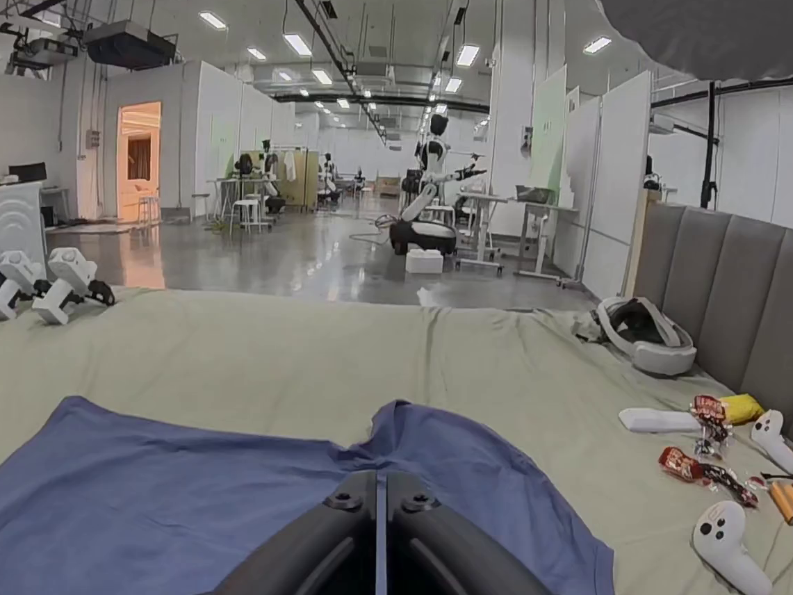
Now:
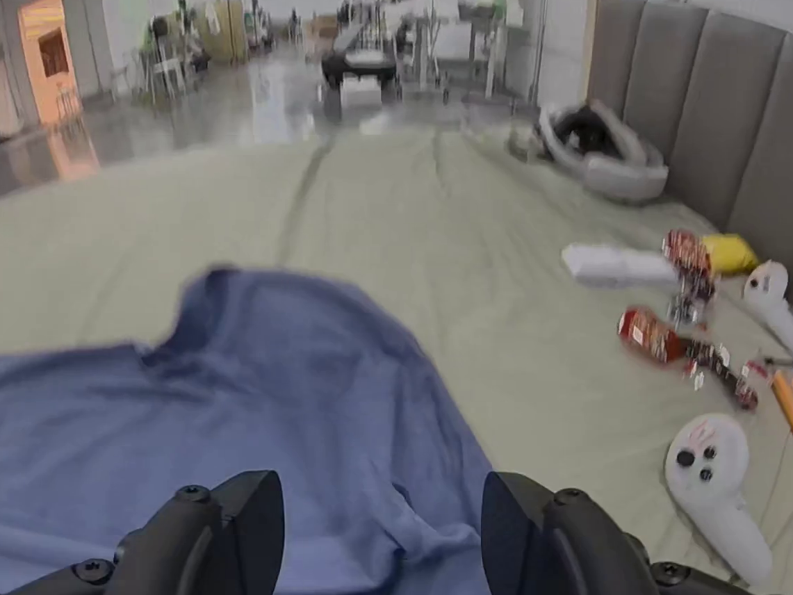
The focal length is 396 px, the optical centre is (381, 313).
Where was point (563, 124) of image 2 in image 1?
[616, 314]
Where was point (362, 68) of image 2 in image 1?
[427, 239]
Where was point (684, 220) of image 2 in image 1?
[707, 387]
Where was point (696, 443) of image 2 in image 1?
[712, 518]
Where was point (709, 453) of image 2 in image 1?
[720, 522]
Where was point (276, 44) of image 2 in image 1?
[342, 199]
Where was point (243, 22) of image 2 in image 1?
[316, 174]
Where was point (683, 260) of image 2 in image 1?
[705, 414]
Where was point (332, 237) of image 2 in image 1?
[459, 391]
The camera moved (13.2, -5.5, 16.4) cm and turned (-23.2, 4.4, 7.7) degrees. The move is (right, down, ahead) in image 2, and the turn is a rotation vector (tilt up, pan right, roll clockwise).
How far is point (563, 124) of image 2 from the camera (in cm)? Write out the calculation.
In image 1: (616, 314)
Lens distortion: too large to triangulate
Depth ≈ 64.0 cm
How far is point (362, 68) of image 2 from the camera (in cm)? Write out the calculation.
In image 1: (427, 239)
Lens distortion: too large to triangulate
Depth ≈ 321.0 cm
